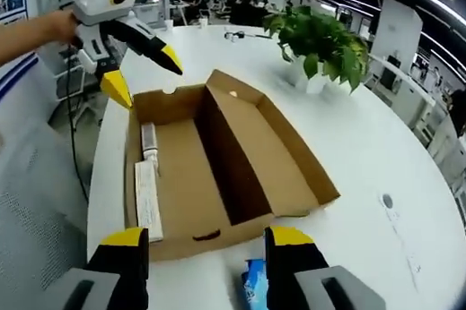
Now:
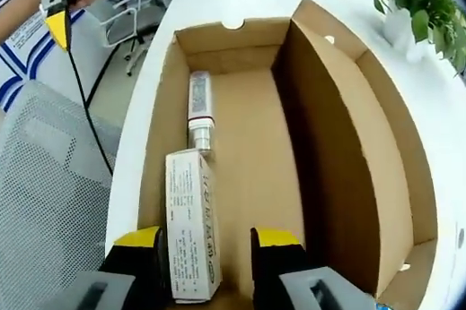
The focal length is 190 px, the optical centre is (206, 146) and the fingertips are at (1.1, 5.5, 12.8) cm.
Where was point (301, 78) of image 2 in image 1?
[211, 122]
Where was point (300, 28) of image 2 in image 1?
[210, 91]
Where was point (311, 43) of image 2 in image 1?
[216, 100]
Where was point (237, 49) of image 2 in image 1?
[171, 106]
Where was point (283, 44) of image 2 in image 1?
[201, 102]
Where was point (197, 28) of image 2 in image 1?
[146, 93]
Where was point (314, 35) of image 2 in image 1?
[221, 94]
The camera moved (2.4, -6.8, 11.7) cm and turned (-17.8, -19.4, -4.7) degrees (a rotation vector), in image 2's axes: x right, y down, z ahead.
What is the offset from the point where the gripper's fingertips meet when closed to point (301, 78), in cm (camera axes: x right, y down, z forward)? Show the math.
In image 1: (211, 122)
Lens distortion: too large to triangulate
Depth by eye ≈ 18.7 cm
Right of the camera ≈ 10.8 cm
Down from the camera ≈ -7.8 cm
From the fingertips = (right, down, depth) − fingertips = (10.8, -7.8, 18.7) − (1.1, 5.5, 12.8) = (9.7, -13.3, 5.9) cm
Between the fingers? no
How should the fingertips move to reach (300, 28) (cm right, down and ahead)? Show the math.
In image 1: (210, 91)
Lens distortion: too large to triangulate
Depth by eye ≈ 16.5 cm
Right of the camera ≈ 10.6 cm
Down from the camera ≈ -13.5 cm
From the fingertips = (right, down, depth) − fingertips = (10.6, -13.5, 16.5) − (1.1, 5.5, 12.8) = (9.5, -19.0, 3.7) cm
Between the fingers? no
